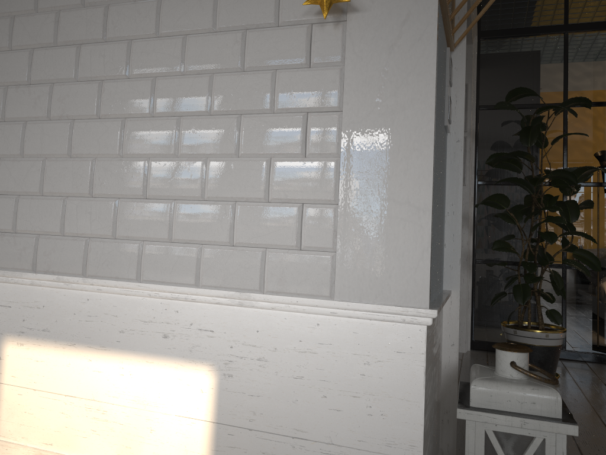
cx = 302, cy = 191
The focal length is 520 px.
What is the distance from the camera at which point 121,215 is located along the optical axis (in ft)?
5.00

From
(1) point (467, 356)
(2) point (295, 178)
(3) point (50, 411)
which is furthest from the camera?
(1) point (467, 356)

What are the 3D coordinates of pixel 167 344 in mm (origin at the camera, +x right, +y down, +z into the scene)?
(-380, 427, 1464)

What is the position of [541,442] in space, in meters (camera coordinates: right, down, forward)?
(0.61, 0.64, 1.35)

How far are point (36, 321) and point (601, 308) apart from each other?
348 centimetres

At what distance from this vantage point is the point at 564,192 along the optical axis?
3.45 meters

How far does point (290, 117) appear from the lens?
4.54ft

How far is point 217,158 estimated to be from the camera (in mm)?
1449

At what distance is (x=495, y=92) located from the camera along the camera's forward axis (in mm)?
3924

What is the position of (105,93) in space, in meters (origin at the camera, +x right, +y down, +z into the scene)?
(-0.60, -0.30, 1.59)

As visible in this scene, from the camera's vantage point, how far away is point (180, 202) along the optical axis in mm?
1471

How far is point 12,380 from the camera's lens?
1.63 m

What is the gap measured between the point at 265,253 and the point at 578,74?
331cm

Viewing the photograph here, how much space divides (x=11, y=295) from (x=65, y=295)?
0.71ft

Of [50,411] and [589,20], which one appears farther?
[589,20]

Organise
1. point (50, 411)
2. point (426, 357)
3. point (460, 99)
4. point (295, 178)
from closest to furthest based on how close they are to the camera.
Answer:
point (426, 357), point (295, 178), point (50, 411), point (460, 99)

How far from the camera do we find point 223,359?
1405 mm

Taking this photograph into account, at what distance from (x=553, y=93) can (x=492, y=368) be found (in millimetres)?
2855

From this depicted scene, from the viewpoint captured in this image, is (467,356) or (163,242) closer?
(163,242)

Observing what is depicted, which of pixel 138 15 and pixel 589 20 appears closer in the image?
pixel 138 15

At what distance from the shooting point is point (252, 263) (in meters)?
1.38

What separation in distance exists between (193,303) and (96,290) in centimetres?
32

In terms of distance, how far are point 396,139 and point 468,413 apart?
736 millimetres
